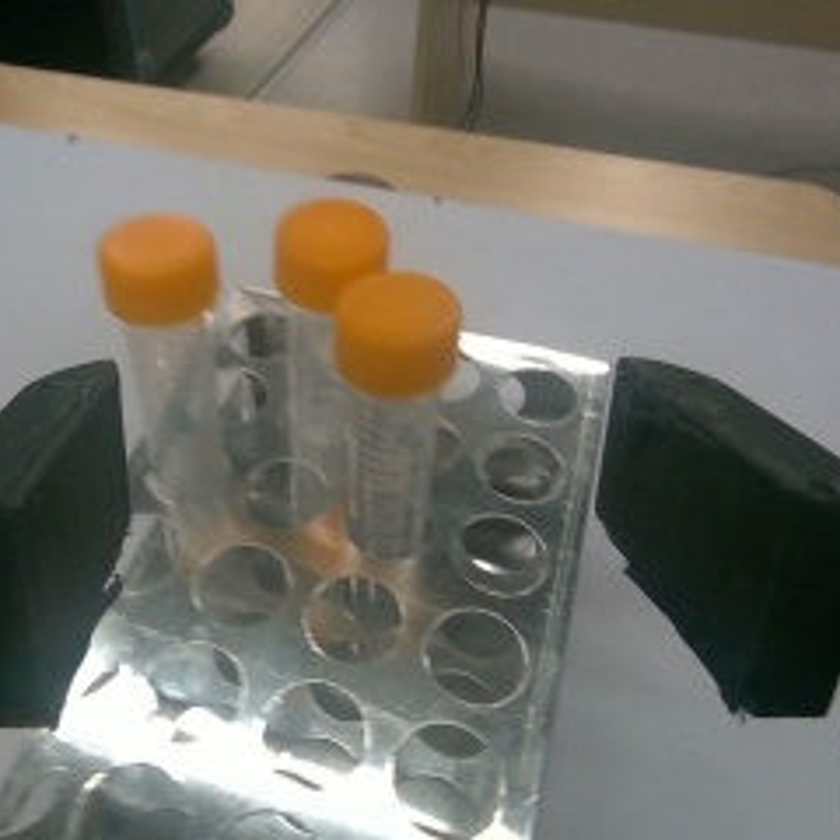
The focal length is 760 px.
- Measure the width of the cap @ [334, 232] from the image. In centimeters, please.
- 1.9 centimeters
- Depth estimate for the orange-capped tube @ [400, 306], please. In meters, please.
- 0.122 meters
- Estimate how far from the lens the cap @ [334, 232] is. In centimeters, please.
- 13.7 centimeters
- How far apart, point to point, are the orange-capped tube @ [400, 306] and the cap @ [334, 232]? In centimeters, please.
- 2.3 centimeters
